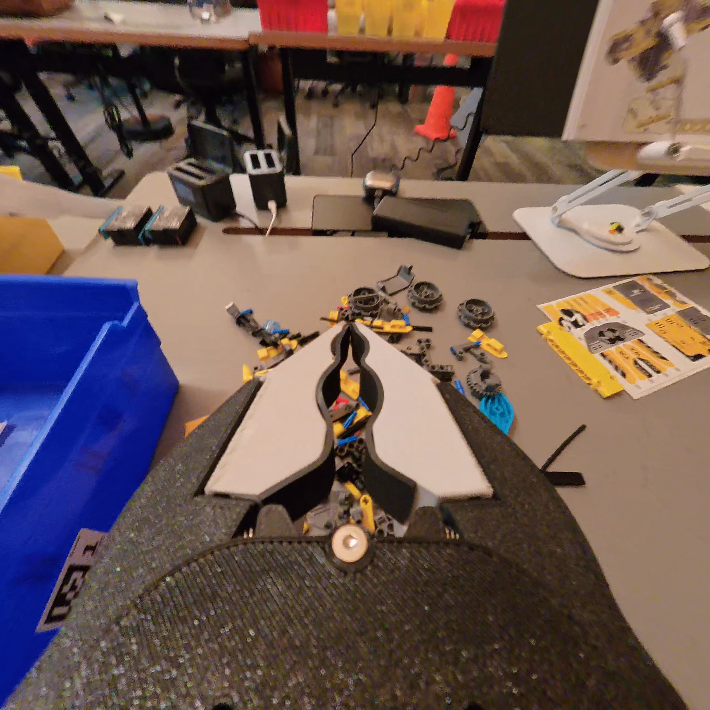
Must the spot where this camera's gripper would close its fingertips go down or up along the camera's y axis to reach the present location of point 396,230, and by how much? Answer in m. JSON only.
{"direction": "up", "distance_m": 0.157}

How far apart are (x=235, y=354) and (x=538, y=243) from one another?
417 millimetres

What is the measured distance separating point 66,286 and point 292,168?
319mm

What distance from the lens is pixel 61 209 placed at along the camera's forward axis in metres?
0.349

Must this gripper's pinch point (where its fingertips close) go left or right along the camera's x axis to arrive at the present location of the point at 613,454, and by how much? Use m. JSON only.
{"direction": "right", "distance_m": 0.207}

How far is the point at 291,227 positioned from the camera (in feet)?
1.349

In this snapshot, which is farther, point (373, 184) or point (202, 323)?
point (373, 184)

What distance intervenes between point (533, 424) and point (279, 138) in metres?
0.478

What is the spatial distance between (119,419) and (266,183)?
35.9 cm

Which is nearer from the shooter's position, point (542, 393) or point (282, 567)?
point (282, 567)

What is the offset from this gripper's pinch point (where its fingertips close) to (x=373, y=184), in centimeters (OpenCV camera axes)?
(2.8, -24.7, 30.3)

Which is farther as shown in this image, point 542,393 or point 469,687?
point 542,393

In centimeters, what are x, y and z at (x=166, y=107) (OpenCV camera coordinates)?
(-178.6, -234.7, 282.4)

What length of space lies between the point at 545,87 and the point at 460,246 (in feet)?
0.552

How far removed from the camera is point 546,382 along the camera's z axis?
0.278 m

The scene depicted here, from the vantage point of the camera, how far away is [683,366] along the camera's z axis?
11.68 inches

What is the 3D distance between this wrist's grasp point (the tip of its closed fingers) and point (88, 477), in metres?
0.159

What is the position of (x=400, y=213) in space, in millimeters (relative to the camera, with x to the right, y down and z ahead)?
(62, -193, 406)

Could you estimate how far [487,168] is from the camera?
232.7cm

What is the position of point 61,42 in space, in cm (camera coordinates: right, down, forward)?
(-116.0, -123.3, 117.6)

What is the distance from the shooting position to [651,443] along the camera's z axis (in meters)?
0.246

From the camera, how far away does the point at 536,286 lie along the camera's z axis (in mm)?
361

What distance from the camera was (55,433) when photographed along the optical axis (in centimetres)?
13.1

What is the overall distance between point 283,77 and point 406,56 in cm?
60.0

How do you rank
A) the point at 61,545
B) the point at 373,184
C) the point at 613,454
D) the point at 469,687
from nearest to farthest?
the point at 469,687, the point at 61,545, the point at 613,454, the point at 373,184

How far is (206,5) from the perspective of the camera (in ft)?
4.260

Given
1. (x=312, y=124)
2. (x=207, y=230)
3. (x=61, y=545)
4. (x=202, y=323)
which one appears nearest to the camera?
(x=61, y=545)
